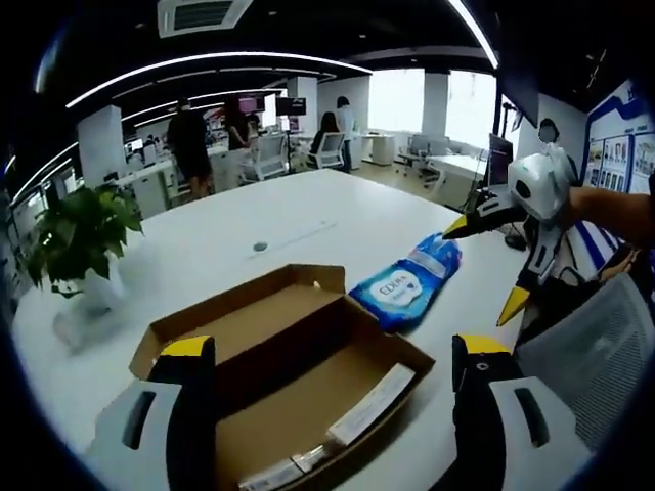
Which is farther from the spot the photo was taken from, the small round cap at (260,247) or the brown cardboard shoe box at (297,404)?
small round cap

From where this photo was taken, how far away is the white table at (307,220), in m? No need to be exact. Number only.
0.67

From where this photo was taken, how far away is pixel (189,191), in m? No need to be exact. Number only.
2.36

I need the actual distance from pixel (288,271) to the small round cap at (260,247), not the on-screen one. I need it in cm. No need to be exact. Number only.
18

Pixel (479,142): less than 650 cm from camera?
yes

